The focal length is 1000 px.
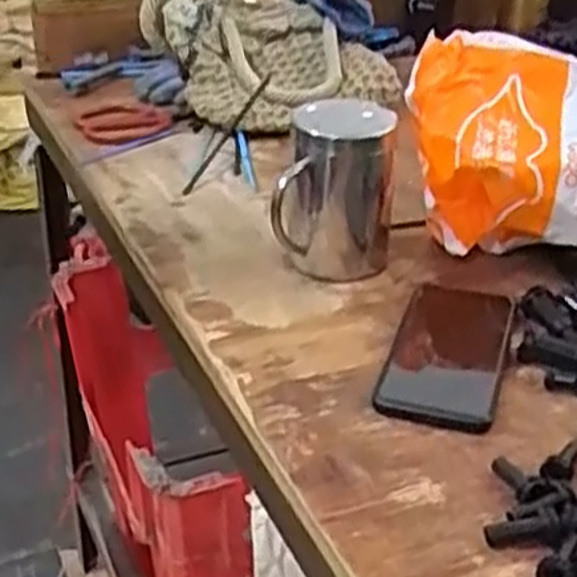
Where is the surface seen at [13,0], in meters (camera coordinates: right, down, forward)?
(-0.611, -0.640, 2.241)

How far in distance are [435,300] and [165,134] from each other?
0.38 m

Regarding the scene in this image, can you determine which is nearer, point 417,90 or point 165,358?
point 417,90

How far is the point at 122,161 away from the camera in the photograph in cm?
94.7

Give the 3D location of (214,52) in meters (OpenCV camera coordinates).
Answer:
(-0.077, -0.244, 1.044)

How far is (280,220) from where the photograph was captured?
29.41 inches

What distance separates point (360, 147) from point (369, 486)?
270 mm

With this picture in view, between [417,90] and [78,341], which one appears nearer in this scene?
[417,90]

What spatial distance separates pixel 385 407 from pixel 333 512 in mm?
99

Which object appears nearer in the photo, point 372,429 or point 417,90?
point 372,429

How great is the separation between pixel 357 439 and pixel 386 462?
0.03 m

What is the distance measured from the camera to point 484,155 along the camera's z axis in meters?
0.71

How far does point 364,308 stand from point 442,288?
71mm

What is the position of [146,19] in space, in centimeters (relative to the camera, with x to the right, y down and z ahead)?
(-15.3, -29.0, 108.6)

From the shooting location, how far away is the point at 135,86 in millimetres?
1092

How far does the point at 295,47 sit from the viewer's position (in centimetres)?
108.8

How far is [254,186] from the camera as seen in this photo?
912 millimetres

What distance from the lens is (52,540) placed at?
145.3 cm

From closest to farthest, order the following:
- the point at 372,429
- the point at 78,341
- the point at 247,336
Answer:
the point at 372,429 → the point at 247,336 → the point at 78,341

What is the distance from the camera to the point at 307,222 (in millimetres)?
780

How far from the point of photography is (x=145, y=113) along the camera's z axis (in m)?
1.06

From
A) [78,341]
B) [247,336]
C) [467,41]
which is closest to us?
[247,336]

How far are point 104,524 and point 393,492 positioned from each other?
0.90m
